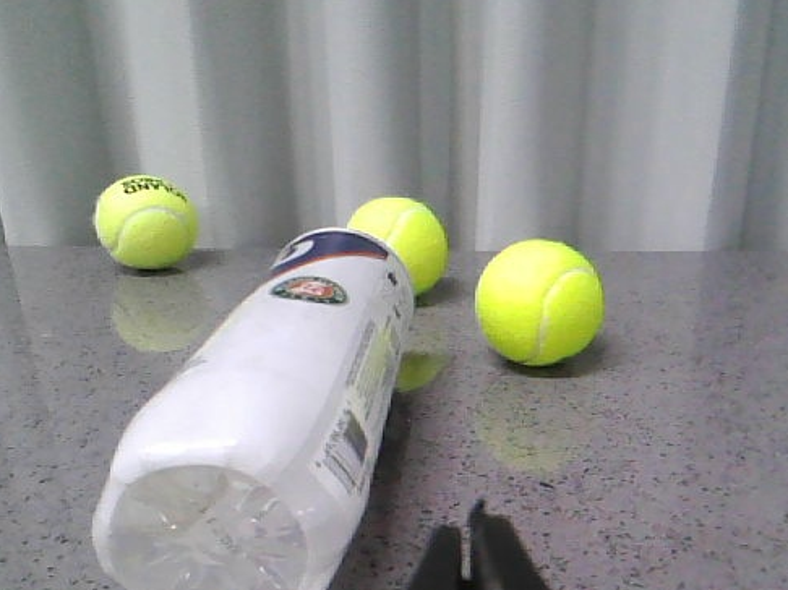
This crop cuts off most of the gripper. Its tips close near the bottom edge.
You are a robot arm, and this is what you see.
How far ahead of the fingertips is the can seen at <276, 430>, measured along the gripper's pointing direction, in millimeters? 100 millimeters
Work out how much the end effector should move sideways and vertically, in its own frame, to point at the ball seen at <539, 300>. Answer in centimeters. right 3.5 centimeters, then down 3.8 centimeters
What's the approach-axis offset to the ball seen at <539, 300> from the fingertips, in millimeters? 280 millimeters
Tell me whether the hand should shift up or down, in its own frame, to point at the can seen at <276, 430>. down
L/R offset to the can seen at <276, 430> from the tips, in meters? left 0.053 meters
